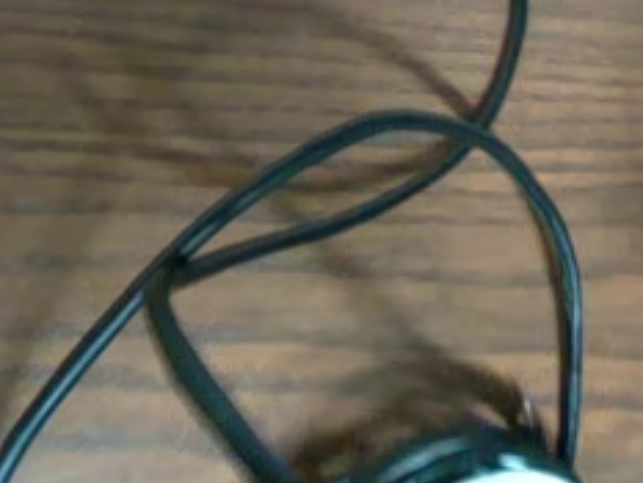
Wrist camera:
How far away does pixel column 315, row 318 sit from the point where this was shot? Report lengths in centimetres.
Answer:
About 22.6 cm.
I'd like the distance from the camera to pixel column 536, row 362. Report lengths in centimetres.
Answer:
About 24.4 cm.
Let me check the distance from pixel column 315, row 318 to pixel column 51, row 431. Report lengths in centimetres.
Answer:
About 6.6 cm.
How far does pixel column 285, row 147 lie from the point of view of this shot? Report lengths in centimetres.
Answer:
About 22.9 cm.
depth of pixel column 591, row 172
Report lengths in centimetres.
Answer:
About 25.8 cm.
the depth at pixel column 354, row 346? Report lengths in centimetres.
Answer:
About 22.8 cm.
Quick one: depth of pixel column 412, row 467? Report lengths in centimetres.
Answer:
About 20.8 cm.
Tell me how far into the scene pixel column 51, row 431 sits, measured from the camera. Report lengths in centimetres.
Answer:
About 20.3 cm.
